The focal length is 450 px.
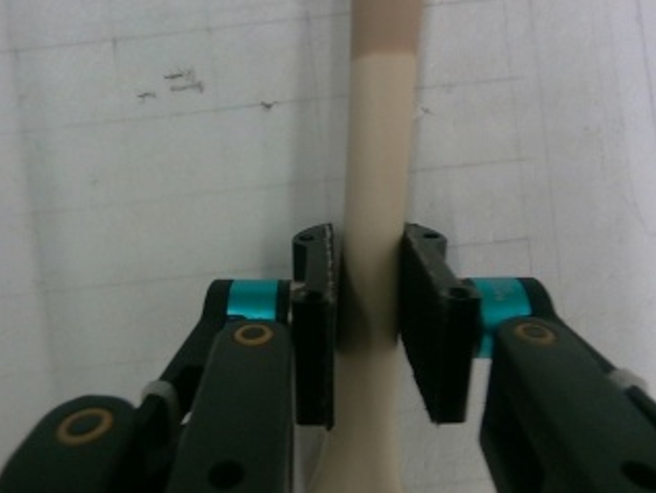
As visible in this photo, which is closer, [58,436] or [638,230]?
[58,436]

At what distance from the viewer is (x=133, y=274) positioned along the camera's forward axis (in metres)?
0.109

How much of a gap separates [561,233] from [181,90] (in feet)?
0.325

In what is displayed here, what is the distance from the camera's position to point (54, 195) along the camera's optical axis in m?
0.108

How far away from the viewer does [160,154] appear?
10.8 cm

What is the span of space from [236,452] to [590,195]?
0.340ft

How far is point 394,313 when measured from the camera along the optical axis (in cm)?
9.3

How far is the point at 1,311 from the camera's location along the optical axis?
0.355 feet

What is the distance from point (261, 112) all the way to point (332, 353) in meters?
0.063

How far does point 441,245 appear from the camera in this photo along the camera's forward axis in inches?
3.55

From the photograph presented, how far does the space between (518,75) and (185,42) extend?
8.1 centimetres

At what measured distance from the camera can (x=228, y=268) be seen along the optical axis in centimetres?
10.9

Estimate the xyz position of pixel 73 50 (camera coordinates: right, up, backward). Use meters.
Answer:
(-0.062, 0.048, -0.107)

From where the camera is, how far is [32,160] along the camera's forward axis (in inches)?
4.23

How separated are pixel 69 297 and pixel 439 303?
9.0cm

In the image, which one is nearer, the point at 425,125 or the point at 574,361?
the point at 574,361

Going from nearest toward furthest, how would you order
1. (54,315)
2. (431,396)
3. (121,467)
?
1. (121,467)
2. (431,396)
3. (54,315)

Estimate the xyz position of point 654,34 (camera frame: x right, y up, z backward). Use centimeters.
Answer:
(7.9, 5.2, -11.0)

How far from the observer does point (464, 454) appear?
11.2 cm

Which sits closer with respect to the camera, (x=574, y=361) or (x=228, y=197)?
(x=574, y=361)

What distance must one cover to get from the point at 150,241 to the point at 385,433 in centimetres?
7.0

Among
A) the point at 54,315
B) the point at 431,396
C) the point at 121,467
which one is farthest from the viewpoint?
the point at 54,315

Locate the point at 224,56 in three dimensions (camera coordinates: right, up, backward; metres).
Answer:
(-0.025, 0.046, -0.108)
